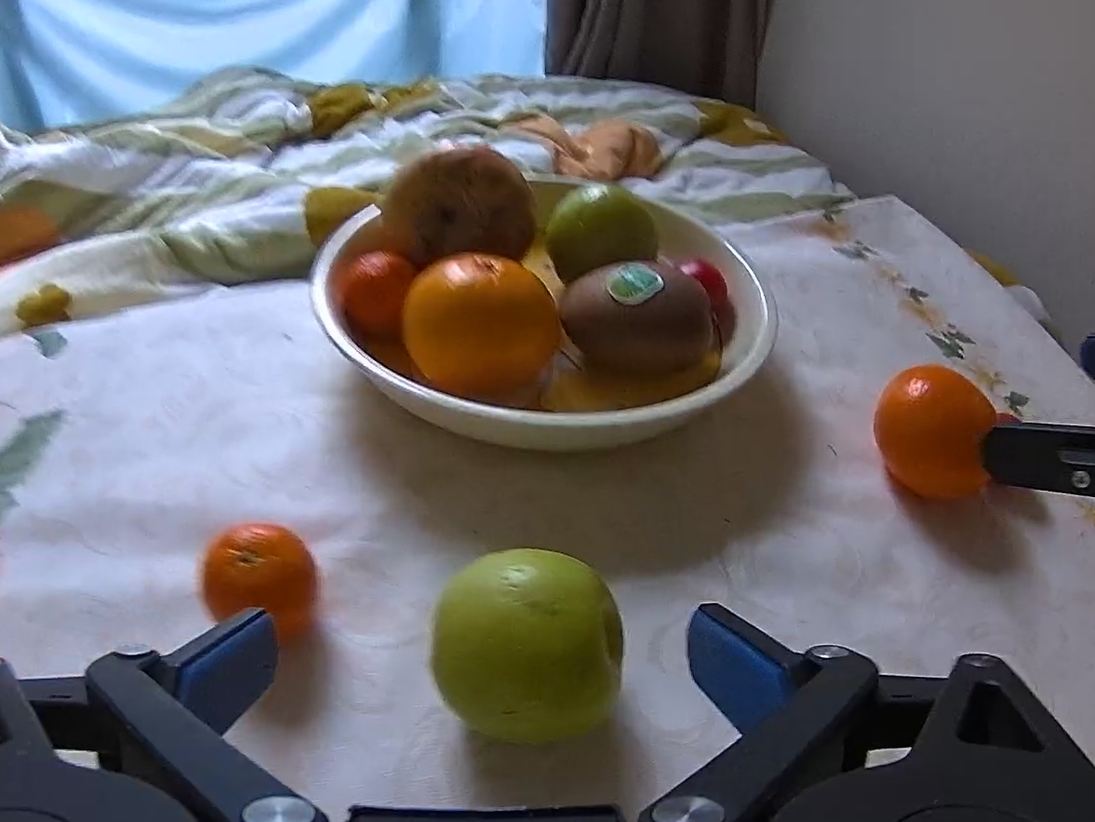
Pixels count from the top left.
If the green fruit seen at (527, 632) is ranked as less distant from the camera than the kiwi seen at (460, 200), is that ranking wrong or correct?
=> correct
Picture a shutter sliding up over the image from the bottom. Which gets covered first: the green fruit seen at (527, 632) or the kiwi?
=> the green fruit
Were the photo printed and hung upside down on a wall, which of the kiwi or the green fruit seen at (527, 632) would be seen nearer the ceiling?
=> the green fruit
